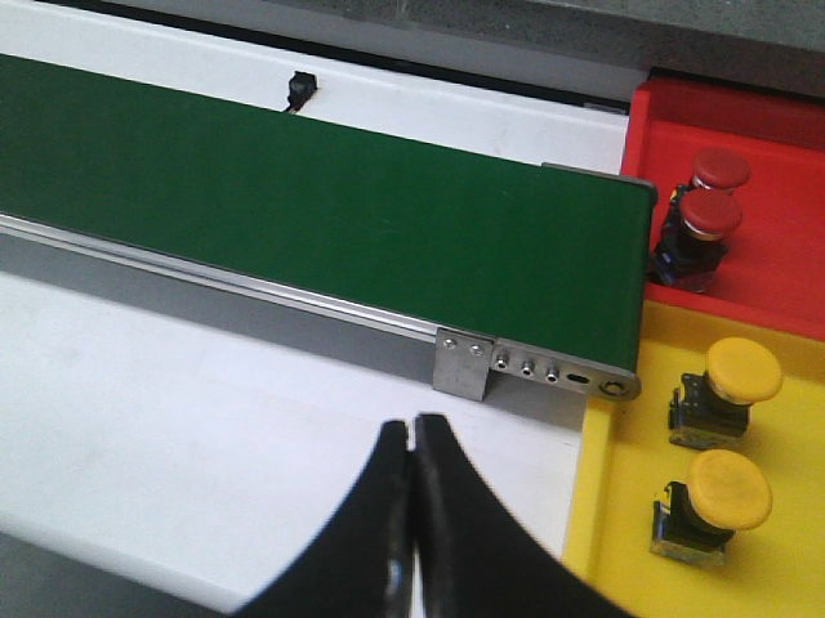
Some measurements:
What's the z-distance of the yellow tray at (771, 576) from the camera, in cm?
34.0 cm.
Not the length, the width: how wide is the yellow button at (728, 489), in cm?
3.6 cm.
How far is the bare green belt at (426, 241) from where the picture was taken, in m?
0.395 m.
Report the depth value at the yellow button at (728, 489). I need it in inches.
11.5 in.
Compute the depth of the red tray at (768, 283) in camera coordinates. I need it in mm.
459 mm.
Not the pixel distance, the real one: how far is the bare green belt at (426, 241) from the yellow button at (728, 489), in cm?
20.9 cm.
